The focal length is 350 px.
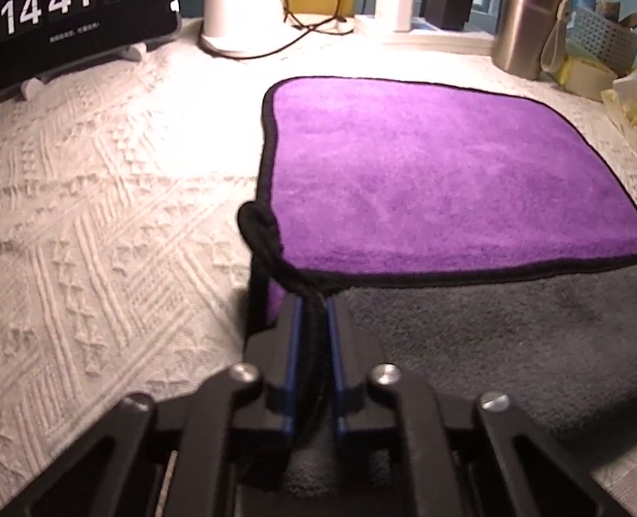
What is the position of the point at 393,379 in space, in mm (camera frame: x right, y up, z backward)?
(18, -29, -78)

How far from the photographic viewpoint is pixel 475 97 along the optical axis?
0.276 meters

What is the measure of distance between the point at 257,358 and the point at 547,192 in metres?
0.216

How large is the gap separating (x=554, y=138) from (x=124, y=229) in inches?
13.25

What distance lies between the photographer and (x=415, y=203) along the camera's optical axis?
18.5cm

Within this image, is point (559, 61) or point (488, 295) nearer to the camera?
point (488, 295)

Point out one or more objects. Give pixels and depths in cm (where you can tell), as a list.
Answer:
- grey band (514,342)
- towel (428,171): 20.3 cm
- steel tumbler (531,11): 26.9 cm
- tablet clock (80,5): 24.2 cm
- charger (394,3): 29.8 cm

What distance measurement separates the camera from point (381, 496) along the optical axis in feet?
0.333

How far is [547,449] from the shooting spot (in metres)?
0.053

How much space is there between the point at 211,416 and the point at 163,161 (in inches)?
7.07

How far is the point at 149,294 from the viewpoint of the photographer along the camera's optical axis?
14.6 cm

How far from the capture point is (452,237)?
0.172 meters

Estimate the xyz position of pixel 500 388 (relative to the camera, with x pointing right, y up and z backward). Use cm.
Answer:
(6.8, -5.1, -11.3)

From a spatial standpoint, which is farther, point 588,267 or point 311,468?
point 588,267

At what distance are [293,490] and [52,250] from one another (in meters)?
0.166

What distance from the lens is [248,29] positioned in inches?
12.28

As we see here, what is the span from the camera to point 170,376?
0.125m
